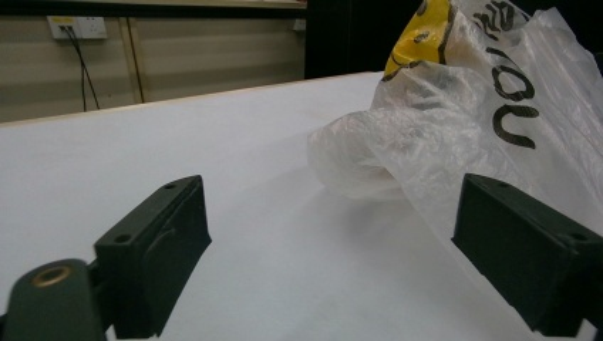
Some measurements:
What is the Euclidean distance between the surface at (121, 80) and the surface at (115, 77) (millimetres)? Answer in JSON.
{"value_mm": 28}

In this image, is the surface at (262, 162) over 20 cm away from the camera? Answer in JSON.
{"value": true}

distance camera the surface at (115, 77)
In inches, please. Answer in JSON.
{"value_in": 52.4}

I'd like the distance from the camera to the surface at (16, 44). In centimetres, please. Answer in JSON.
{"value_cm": 106.7}

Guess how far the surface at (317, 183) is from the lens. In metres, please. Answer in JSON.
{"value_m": 0.294}

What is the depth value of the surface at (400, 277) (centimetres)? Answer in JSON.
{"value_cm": 20.6}

